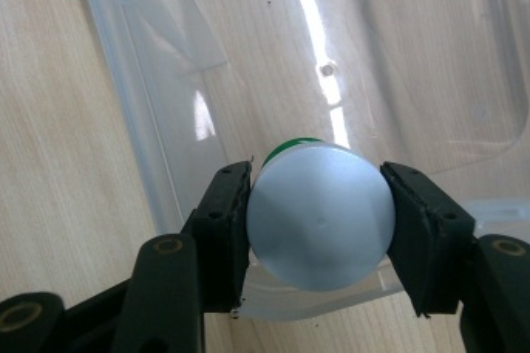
**Question:** how wide would u say the white-capped green bottle at (x=320, y=217) is
(in mm) Answer in a sentence.
**Answer:** I'd estimate 39 millimeters.

